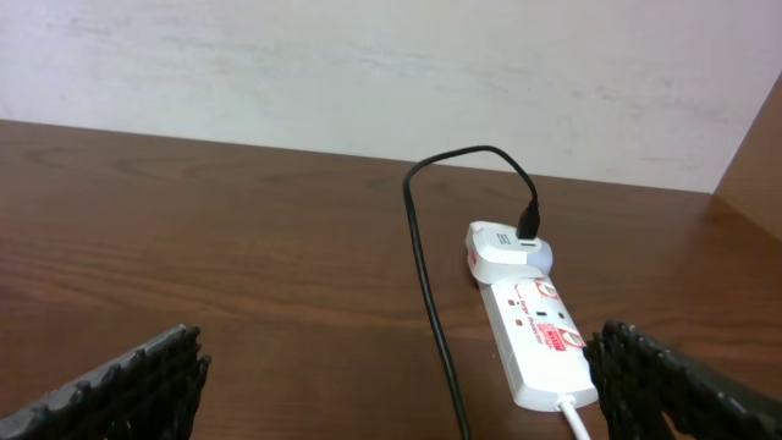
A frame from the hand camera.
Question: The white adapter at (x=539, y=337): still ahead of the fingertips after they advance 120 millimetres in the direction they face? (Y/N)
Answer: Y.

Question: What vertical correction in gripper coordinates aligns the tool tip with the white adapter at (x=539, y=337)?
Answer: Down by 13.8 centimetres.

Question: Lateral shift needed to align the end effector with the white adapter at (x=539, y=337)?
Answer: Right by 11.5 centimetres.

